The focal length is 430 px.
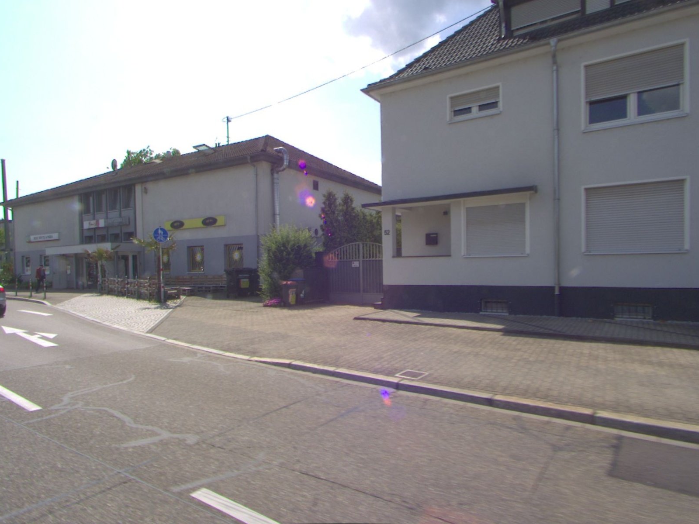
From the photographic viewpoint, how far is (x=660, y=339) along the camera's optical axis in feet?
25.6

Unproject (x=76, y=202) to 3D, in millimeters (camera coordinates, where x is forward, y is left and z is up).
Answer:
(30713, 19768, 4145)

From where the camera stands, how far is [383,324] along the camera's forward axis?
10511mm

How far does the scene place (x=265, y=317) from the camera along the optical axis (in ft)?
41.7

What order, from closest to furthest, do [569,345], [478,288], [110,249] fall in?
[569,345] < [478,288] < [110,249]

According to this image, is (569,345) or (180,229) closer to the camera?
(569,345)

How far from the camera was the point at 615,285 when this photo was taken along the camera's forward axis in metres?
10.3

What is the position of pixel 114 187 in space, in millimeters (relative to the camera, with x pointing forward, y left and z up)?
(28352, 15659, 4753)

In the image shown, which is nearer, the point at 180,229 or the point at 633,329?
the point at 633,329

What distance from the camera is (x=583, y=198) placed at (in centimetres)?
1063

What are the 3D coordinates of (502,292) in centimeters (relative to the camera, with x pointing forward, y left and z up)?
(1164, -411, -81)

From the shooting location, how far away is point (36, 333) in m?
10.4

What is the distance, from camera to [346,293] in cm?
1646

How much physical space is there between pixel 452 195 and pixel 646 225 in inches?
180

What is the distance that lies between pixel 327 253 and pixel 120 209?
59.8ft

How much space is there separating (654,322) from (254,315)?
33.9 ft

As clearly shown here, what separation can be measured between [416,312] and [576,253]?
429 centimetres

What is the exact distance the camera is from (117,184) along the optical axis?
90.7 feet

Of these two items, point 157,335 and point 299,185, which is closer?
point 157,335

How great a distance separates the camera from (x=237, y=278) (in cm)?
1947

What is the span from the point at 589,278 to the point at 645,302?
1228 millimetres

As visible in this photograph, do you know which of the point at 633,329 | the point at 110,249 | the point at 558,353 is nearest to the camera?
the point at 558,353

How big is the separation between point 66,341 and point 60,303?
474 inches
